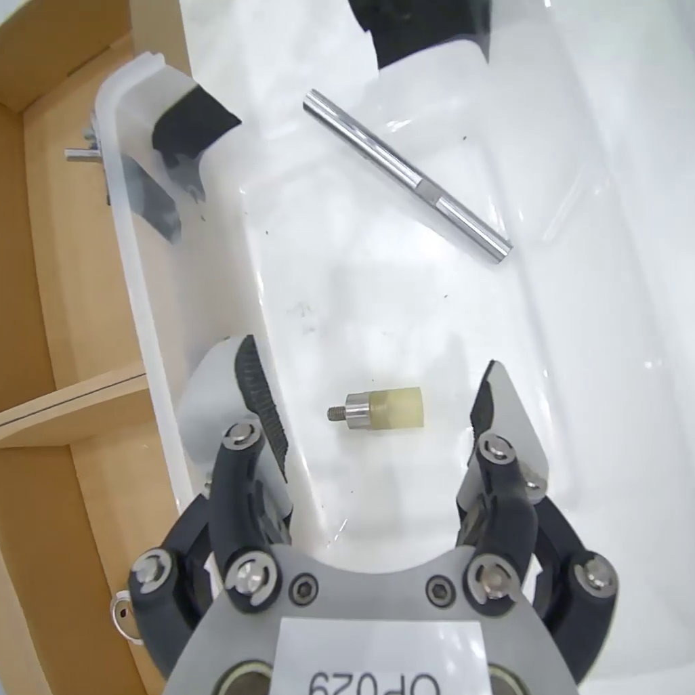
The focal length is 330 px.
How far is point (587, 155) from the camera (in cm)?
18.9
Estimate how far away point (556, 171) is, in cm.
19.3
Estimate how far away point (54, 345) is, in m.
0.274
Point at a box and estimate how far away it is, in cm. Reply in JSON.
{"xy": [65, 492], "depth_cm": 26.2}
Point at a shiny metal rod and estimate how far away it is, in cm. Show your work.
Position in the image: (324, 110)
Edge pixels: (306, 96), (507, 254)
Size in pixels = √((507 - 306)² + (254 - 96)²) = 256 px
Physical size ≈ 16.6 cm
Distance from the camera = focal length · physical size / size in pixels = 330 · 16.6 / 256 = 21.4 cm
